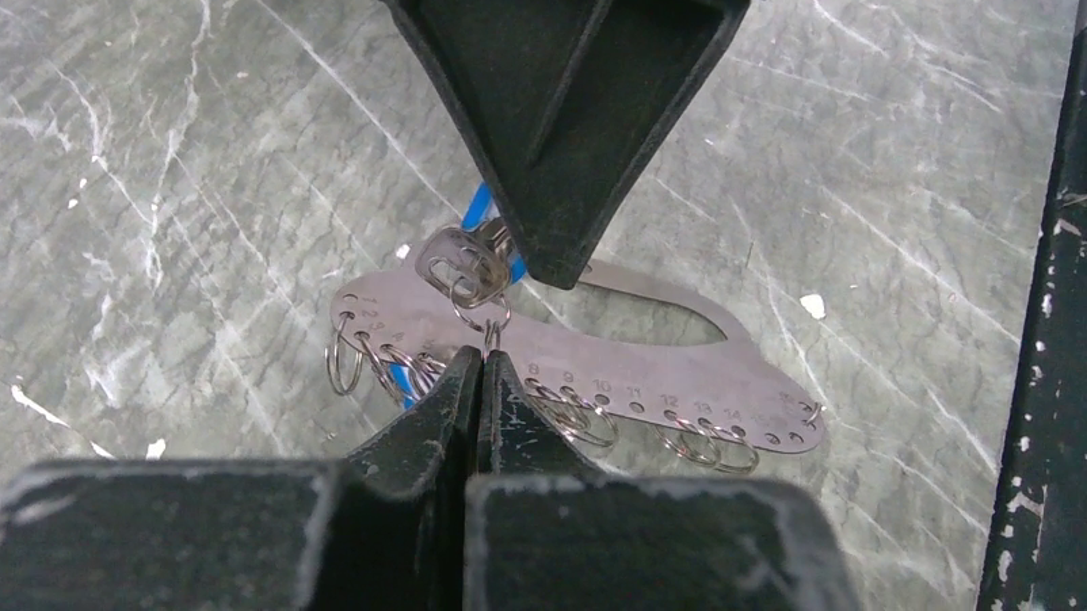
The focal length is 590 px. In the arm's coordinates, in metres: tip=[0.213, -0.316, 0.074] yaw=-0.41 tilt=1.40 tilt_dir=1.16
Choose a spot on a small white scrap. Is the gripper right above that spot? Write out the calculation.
Small white scrap: pixel (813, 302)
Going straight down, the gripper lands at: (494, 426)
Offset right in the picture ~ 0.122 m
Offset up in the picture ~ 0.049 m
Picture right, in the arm's axes = (cos(yaw), sin(yaw)) = (cos(-0.41), sin(-0.41)) = (0.917, -0.399)
Picture up, in the arm's axes = (-sin(yaw), cos(yaw)) = (0.399, 0.917)
Move = offset right * picture right + offset up * picture up = 0.122 * (0.917, -0.399) + 0.049 * (0.399, 0.917) = (0.131, -0.004) m
New position = tip + move = (0.213, -0.316) + (0.131, -0.004) = (0.344, -0.320) m
Distance to move = sqrt(0.131**2 + (-0.004)**2) = 0.131 m
Lined up (within 0.02 m)? 0.131 >= 0.02, so no
